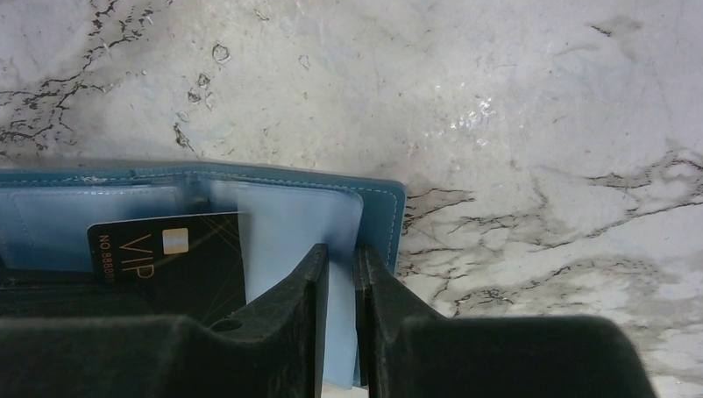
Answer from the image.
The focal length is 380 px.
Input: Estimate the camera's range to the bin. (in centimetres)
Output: I'd need a view that shows the bin, and this one doesn't.
Input: Give the pixel coordinates of the dark VIP card.
Output: x=180, y=255
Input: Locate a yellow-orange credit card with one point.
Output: I can't answer that: there isn't a yellow-orange credit card in the photo.
Input: Depth estimate for the spot at pixel x=507, y=52, please. (in centimetres)
Output: Depth: 11.7 centimeters.
Input: Where along the depth axis is the spot at pixel x=518, y=245, counting from the camera in centimetres?
Output: I'd say 14.7 centimeters.
